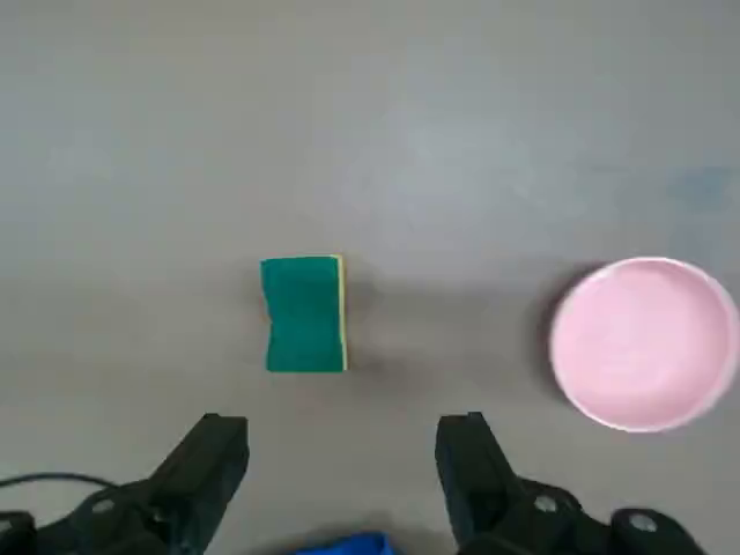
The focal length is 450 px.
A grasp on the sponge requires a jaw opening of about 0.066 m.
At its longest, the sponge measures roughly 0.101 m.
The sponge sits 0.389 m from the camera.
